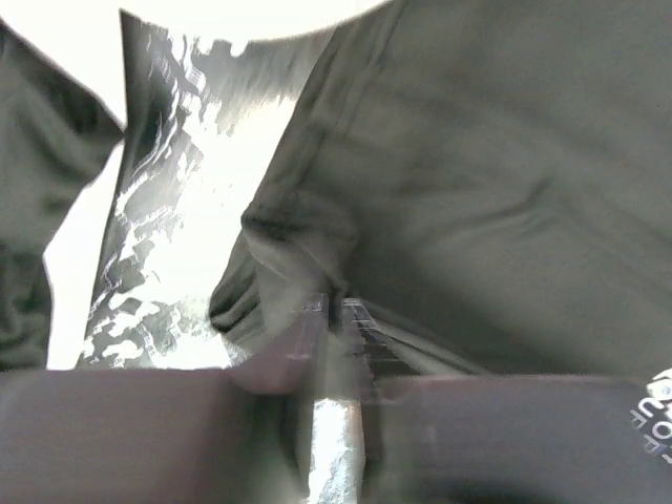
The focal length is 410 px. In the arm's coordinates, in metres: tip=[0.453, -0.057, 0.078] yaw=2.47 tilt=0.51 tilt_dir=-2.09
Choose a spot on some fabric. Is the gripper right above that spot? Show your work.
Fabric: pixel (469, 175)
Where the gripper would land: (345, 249)
Gap right in the image ≈ 0.058 m
Gap up in the image ≈ 0.040 m
Image right, in the arm's axes = (cos(yaw), sin(yaw)) = (cos(2.47), sin(2.47)) = (-0.783, 0.622)
Image up, in the arm's axes = (-sin(yaw), cos(yaw)) = (-0.622, -0.783)
Move = gap right × image right + gap up × image up = 0.058 × (-0.783, 0.622) + 0.040 × (-0.622, -0.783) = (-0.070, 0.005) m
Goal = tip + move = (0.453, -0.057) + (-0.070, 0.005) = (0.383, -0.052) m
Distance to move = √((-0.070)² + 0.005²) = 0.070 m
Lined up (within 0.02 m)? 0.070 ≥ 0.02, so no
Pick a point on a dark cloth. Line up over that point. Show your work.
Dark cloth: pixel (59, 135)
Where the gripper would land: (345, 249)
Gap right in the image ≈ -0.109 m
Gap up in the image ≈ 0.058 m
Image right, in the arm's axes = (cos(yaw), sin(yaw)) = (cos(2.47), sin(2.47)) = (-0.783, 0.622)
Image up, in the arm's axes = (-sin(yaw), cos(yaw)) = (-0.622, -0.783)
Move = gap right × image right + gap up × image up = -0.109 × (-0.783, 0.622) + 0.058 × (-0.622, -0.783) = (0.049, -0.113) m
Goal = tip + move = (0.453, -0.057) + (0.049, -0.113) = (0.502, -0.170) m
Distance to move = √(0.049² + (-0.113)²) = 0.123 m
Lined up before the move (within 0.02 m)? 0.123 ≥ 0.02, so no
